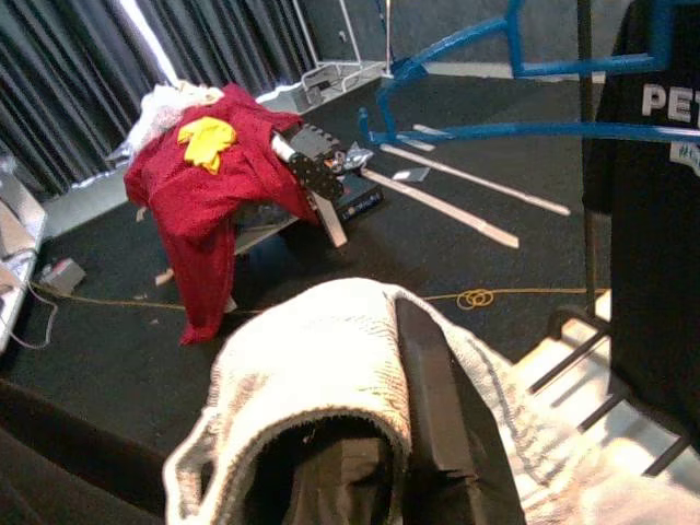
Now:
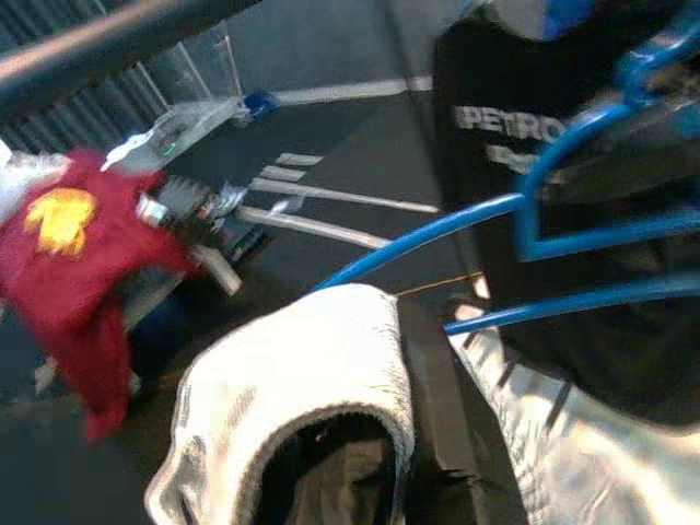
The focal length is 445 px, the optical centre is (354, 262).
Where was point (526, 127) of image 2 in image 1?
out of view
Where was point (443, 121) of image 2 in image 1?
[612, 105]
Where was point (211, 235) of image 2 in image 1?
[329, 188]
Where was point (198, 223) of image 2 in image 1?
[320, 173]
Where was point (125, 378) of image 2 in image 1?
[224, 300]
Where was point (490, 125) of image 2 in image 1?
[675, 113]
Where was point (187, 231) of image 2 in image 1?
[308, 178]
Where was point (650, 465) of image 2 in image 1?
out of view
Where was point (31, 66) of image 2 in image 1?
moved
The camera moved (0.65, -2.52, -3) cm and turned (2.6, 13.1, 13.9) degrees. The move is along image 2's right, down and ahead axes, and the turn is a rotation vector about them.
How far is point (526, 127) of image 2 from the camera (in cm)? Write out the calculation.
Match in image 1: out of view, so can't triangulate
Estimated depth ≈ 57.3 cm
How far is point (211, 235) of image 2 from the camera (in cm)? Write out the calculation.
Match in image 1: (329, 188)
Lens distortion: small
Without the rotation = (329, 188) rotated by (-2.6, -13.1, -13.9) degrees = (210, 227)
Parallax in y = 227 - 235 = -8 px, too small to triangulate
Estimated depth ≈ 116.8 cm
